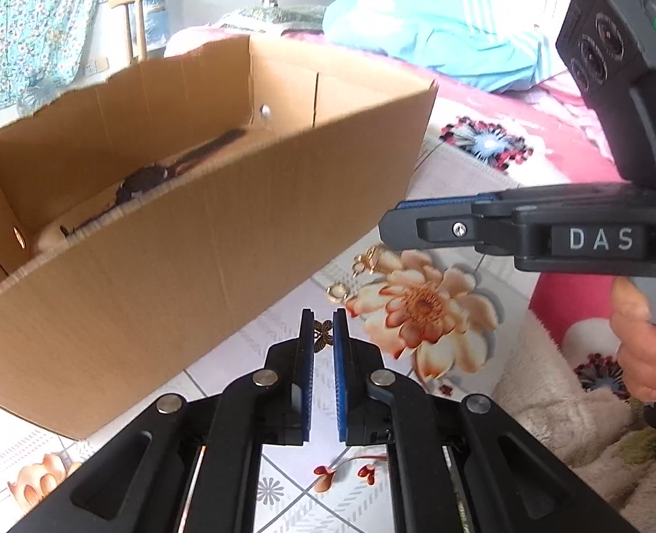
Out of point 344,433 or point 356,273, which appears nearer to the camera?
point 344,433

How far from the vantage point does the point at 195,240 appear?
0.334ft

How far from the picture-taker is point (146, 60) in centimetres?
19.5

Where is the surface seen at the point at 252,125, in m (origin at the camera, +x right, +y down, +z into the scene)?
(-0.091, -0.167, 0.333)

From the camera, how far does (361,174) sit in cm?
16.5

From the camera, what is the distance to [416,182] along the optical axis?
0.277 m

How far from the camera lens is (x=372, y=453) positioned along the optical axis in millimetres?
138

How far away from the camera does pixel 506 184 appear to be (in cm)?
27.2

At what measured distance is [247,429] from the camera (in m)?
0.061

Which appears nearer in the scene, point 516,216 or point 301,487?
point 516,216

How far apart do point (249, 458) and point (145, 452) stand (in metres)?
0.024

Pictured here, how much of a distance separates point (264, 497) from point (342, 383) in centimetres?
9.4

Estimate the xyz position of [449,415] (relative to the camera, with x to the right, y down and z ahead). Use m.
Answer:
(0.032, 0.041, 0.072)

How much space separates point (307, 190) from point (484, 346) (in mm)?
151

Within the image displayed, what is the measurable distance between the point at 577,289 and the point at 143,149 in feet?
1.630

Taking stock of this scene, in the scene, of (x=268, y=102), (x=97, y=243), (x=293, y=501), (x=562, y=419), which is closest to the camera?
(x=97, y=243)

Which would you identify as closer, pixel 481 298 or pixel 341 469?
pixel 341 469

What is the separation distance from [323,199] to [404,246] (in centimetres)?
4.8

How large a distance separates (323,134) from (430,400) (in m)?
0.103

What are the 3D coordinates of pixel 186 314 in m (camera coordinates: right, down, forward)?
(-0.062, 0.022, 0.125)

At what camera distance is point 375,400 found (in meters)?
0.077

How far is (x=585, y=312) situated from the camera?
0.272 metres

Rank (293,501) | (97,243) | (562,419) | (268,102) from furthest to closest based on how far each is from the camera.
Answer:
(268,102) → (562,419) → (293,501) → (97,243)
